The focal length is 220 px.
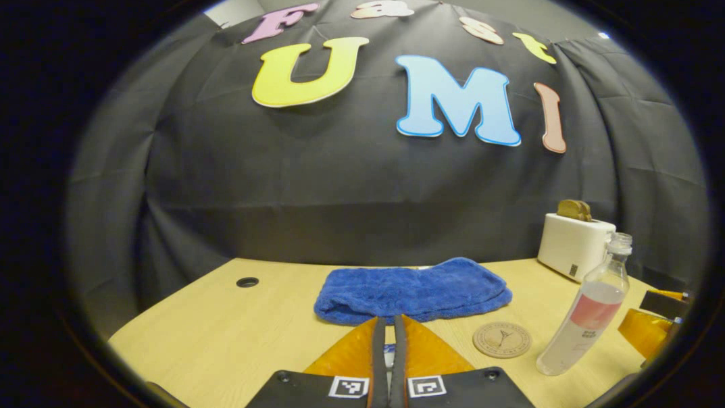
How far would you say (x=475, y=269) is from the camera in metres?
0.40

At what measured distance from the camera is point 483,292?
319 mm

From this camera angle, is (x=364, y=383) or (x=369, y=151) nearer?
(x=364, y=383)

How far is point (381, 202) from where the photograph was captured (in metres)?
0.55

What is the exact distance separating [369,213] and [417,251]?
182 millimetres

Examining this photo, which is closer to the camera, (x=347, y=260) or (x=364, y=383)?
(x=364, y=383)

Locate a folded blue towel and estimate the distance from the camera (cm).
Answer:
(414, 292), 35.1 cm

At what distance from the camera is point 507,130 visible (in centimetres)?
51.4

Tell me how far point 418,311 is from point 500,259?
41.8 centimetres

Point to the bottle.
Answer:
(583, 309)

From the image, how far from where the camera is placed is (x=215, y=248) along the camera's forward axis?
1.859 ft

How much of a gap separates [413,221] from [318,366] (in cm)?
51.1

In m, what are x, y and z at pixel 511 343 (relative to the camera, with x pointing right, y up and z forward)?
(0.213, -0.229, 0.193)

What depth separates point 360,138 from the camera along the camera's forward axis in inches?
21.34

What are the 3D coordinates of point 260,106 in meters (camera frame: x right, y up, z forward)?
(-0.301, 0.324, 0.517)

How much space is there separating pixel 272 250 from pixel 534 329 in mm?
656

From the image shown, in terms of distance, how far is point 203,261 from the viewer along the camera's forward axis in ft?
1.82

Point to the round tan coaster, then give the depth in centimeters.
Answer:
(502,340), 20.5 centimeters

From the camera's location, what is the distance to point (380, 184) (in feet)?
1.80

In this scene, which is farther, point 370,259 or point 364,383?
point 370,259
